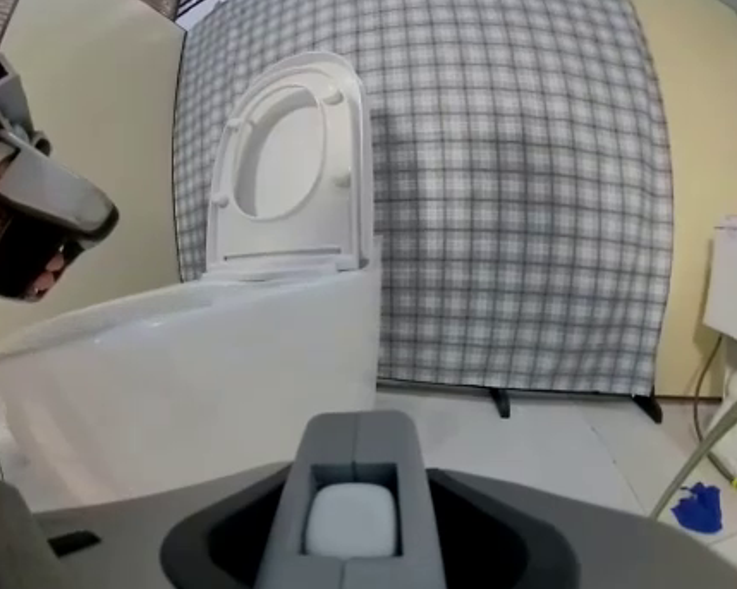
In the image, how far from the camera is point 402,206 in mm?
716

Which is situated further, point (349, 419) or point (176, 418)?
point (176, 418)

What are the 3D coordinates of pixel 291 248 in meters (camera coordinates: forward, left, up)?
(0.512, 0.154, 0.095)

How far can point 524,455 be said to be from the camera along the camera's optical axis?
495 mm

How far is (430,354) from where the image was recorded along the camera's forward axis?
75.4 cm

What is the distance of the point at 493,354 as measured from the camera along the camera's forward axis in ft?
2.31

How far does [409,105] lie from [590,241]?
61.5cm

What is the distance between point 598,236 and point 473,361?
1.673 ft

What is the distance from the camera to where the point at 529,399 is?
72.1 centimetres

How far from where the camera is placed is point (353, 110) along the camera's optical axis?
46.8cm

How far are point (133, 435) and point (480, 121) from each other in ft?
2.92

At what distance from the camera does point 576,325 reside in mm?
628

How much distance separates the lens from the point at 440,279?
718mm

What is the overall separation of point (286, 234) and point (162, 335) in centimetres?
38.9

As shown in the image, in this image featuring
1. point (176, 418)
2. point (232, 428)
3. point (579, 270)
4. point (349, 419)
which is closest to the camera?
point (349, 419)

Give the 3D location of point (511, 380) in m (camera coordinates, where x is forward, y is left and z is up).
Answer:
(0.699, -0.437, -0.249)

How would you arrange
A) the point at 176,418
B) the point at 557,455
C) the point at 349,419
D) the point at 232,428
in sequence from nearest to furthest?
the point at 349,419 < the point at 176,418 < the point at 232,428 < the point at 557,455

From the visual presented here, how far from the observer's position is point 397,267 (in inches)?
29.28

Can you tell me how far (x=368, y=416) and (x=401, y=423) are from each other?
1.4 centimetres

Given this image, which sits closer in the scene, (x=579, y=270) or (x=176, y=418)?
(x=176, y=418)

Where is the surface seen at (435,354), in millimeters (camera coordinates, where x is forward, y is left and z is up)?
(750, -204, -178)

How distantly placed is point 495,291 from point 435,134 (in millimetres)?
458

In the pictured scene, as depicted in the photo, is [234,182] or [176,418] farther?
[234,182]
